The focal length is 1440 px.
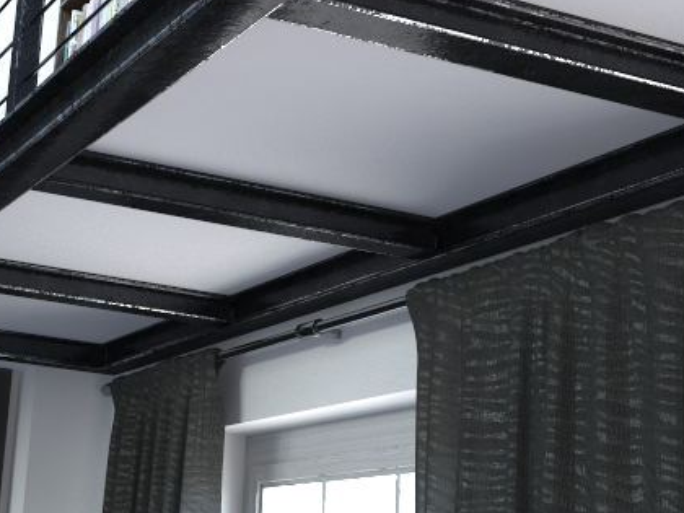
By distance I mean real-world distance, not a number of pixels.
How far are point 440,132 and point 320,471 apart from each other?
1.33m

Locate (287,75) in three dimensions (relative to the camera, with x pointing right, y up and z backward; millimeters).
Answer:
(-79, 261, -2082)

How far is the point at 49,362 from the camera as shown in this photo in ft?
13.7

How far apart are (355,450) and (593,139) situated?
1234 millimetres

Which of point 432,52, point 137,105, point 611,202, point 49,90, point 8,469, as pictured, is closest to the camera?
point 432,52

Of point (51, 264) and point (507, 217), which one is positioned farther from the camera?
point (51, 264)

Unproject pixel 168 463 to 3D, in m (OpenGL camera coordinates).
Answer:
(-0.43, -0.52, -3.60)

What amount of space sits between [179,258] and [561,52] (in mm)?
1480

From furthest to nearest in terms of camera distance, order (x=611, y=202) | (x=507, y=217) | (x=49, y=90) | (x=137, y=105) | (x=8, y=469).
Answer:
(x=8, y=469) > (x=507, y=217) > (x=611, y=202) > (x=49, y=90) > (x=137, y=105)

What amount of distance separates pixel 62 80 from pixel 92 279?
1.29 m

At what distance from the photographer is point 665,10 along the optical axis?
6.02 feet

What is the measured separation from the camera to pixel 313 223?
2683mm

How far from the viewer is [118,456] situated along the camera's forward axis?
154 inches

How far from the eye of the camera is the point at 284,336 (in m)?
3.25

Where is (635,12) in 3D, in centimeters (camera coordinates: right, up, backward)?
(36, 30, -184)

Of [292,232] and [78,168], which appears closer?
[78,168]

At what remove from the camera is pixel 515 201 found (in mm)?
2625

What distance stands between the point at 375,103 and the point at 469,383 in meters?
0.60

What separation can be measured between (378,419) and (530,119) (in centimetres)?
118

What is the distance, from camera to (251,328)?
3.52 meters

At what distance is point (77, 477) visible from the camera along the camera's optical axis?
13.9 ft

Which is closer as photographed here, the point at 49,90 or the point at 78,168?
the point at 49,90

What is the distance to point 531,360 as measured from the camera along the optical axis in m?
2.45
